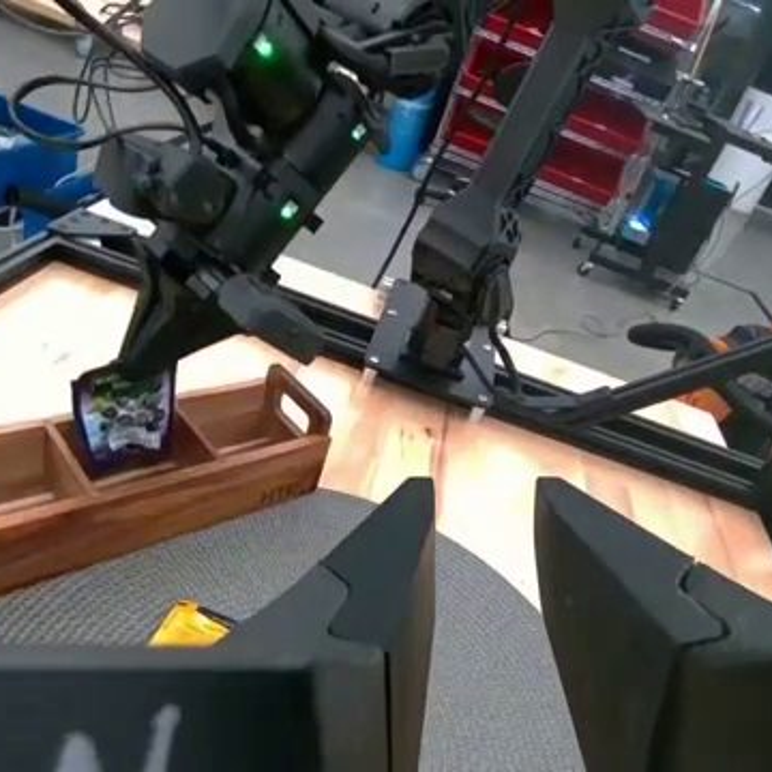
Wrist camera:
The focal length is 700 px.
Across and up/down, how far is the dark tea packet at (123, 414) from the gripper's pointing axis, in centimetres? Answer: 18.8 centimetres left and 9.6 centimetres down
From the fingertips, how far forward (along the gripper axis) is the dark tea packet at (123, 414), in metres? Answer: 0.282 metres
